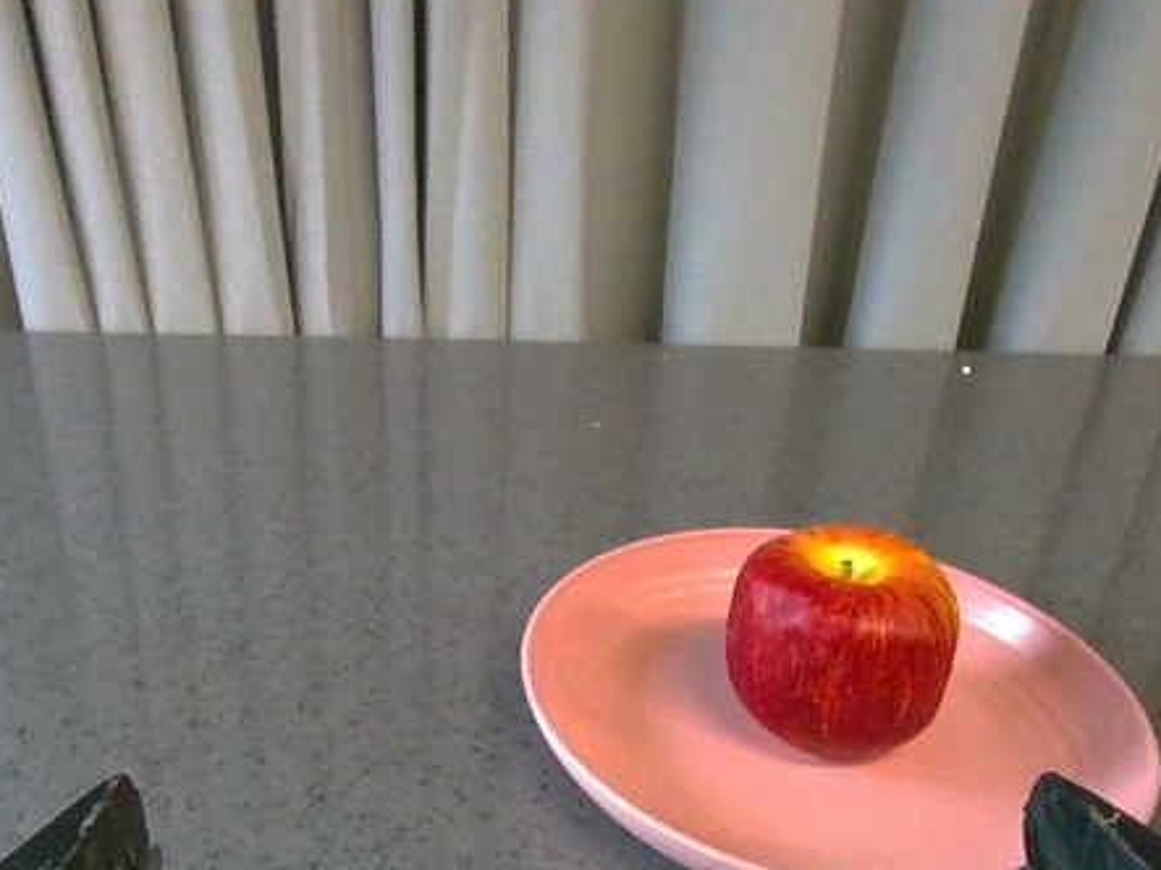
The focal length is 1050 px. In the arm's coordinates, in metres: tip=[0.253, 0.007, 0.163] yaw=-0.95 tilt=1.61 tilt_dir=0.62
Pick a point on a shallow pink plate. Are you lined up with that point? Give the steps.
Shallow pink plate: pixel (902, 837)
Spot straight below the gripper: below the image
Gap right in the image ≈ 0.126 m
Gap up in the image ≈ 0.158 m
Image right, in the arm's axes = (cos(yaw), sin(yaw)) = (cos(-0.95), sin(-0.95)) = (0.582, -0.813)
Image up, in the arm's axes = (-sin(yaw), cos(yaw)) = (0.813, 0.582)
Move = gap right × image right + gap up × image up = 0.126 × (0.582, -0.813) + 0.158 × (0.813, 0.582) = (0.202, -0.010) m
New position = tip + move = (0.253, 0.007) + (0.202, -0.010) = (0.455, -0.003) m
Length of the move = √(0.202² + (-0.010)²) = 0.202 m
Lined up (within 0.02 m)? 0.202 ≥ 0.02, so no
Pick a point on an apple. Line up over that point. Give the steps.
Apple: pixel (845, 619)
Spot straight below the gripper: below the image
Gap right in the image ≈ 0.103 m
Gap up in the image ≈ 0.181 m
Image right, in the arm's axes = (cos(yaw), sin(yaw)) = (cos(-0.95), sin(-0.95)) = (0.582, -0.813)
Image up, in the arm's axes = (-sin(yaw), cos(yaw)) = (0.813, 0.582)
Move = gap right × image right + gap up × image up = 0.103 × (0.582, -0.813) + 0.181 × (0.813, 0.582) = (0.207, 0.022) m
New position = tip + move = (0.253, 0.007) + (0.207, 0.022) = (0.460, 0.029) m
Length of the move = √(0.207² + 0.022²) = 0.208 m
Lined up already (within 0.02 m)? 0.208 ≥ 0.02, so no
